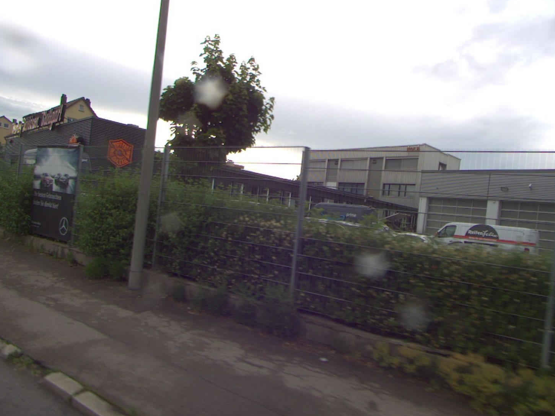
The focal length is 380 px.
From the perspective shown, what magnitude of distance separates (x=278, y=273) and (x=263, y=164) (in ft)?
4.36

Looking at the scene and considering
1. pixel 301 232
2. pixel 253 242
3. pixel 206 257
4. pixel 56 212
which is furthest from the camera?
pixel 56 212

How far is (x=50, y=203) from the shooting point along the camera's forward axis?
781cm

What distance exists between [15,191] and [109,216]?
11.5 ft

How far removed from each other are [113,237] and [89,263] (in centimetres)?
74

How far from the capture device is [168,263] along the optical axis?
5.79 m

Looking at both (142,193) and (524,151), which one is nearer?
(524,151)

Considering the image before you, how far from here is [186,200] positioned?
5.65 m

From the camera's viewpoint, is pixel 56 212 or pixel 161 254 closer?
pixel 161 254

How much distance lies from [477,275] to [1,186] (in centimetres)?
989

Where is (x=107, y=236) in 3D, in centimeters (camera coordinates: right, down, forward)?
(-281, 45, 630)

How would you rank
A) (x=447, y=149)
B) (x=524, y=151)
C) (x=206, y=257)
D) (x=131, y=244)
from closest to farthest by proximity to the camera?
1. (x=524, y=151)
2. (x=447, y=149)
3. (x=206, y=257)
4. (x=131, y=244)

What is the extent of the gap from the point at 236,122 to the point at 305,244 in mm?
4910

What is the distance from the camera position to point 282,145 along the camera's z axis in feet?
15.2

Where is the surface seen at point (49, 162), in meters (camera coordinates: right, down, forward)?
(-4.71, -0.90, 7.94)

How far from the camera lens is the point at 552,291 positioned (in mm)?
3139

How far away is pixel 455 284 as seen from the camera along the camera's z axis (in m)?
3.58

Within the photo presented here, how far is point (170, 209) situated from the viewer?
19.0 feet

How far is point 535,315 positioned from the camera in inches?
131

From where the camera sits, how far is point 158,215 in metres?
5.88

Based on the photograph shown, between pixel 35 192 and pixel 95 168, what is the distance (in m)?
2.29

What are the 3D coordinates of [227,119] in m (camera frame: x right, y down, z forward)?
(-1.14, -1.93, 8.69)

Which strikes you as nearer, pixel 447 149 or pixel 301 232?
pixel 447 149
